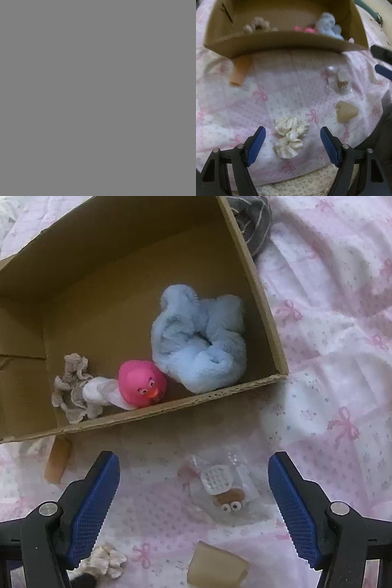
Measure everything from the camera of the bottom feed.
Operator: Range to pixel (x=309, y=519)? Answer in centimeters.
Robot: 7.2 cm.
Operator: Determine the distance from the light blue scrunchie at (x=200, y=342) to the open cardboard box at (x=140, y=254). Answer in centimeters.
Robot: 14.1 cm.
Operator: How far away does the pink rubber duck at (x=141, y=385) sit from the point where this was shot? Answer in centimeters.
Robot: 22.1 cm.
